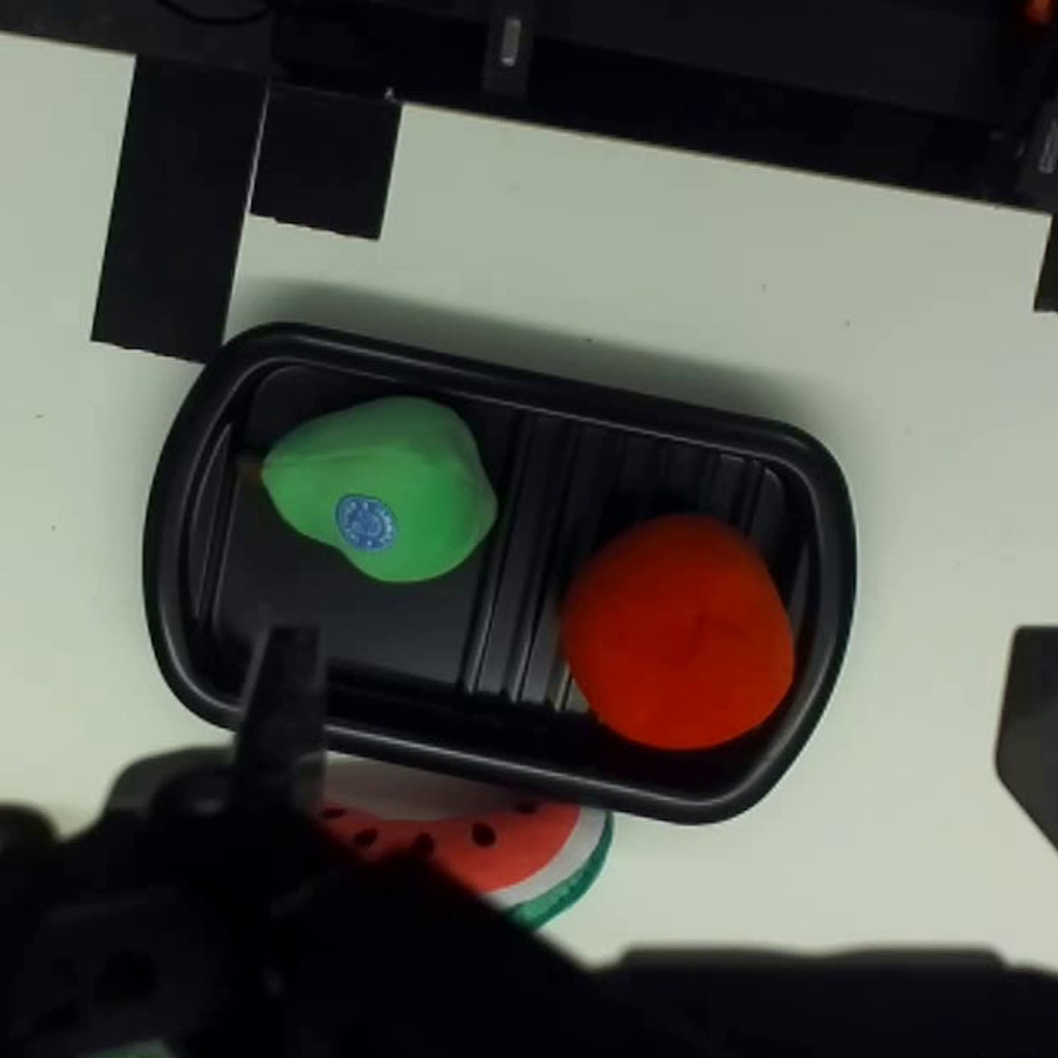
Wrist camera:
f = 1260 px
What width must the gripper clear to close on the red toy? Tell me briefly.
76 mm, roughly.
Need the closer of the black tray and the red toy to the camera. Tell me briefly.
The nearer one is the red toy.
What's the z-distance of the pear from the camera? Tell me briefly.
I'd say 420 mm.
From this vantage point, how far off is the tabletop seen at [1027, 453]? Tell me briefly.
474 mm.
